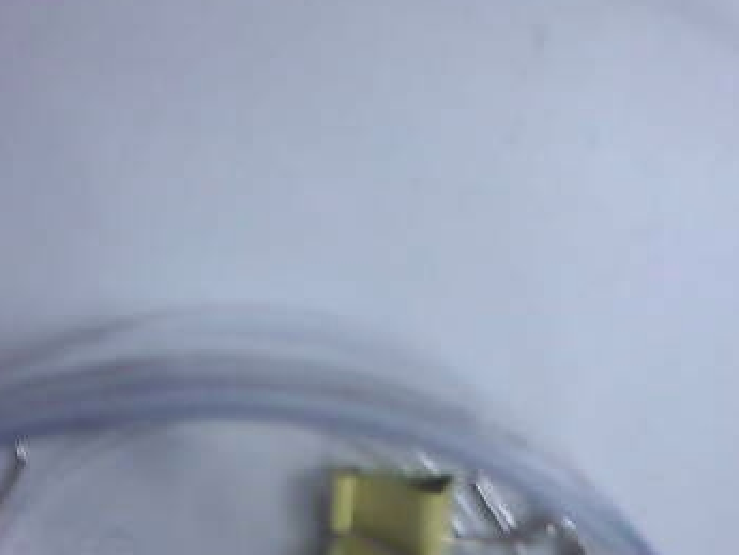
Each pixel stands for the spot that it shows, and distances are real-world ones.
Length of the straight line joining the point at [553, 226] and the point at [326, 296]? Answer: 0.034 m
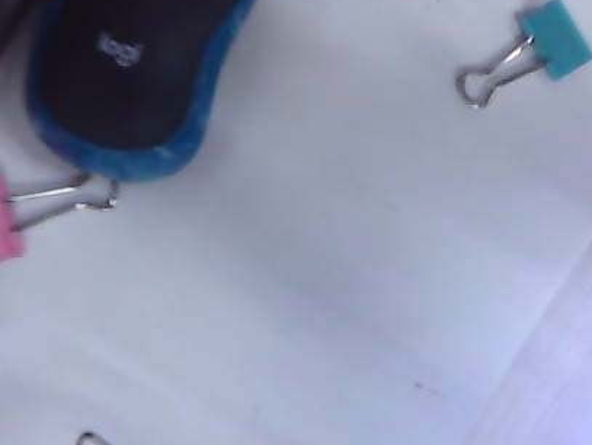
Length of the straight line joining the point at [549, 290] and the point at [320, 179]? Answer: 0.092 m
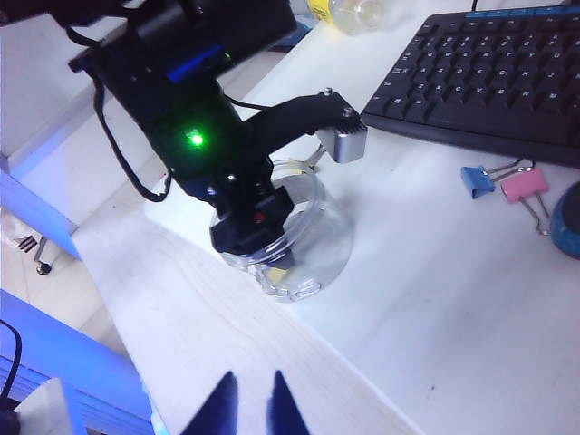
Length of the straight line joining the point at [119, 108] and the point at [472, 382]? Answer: 0.718 m
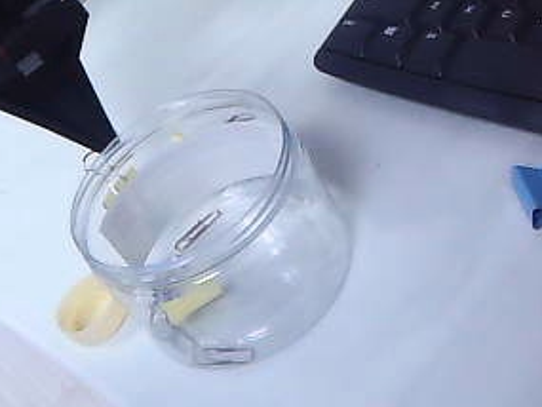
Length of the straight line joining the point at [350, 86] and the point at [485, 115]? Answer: 0.087 m
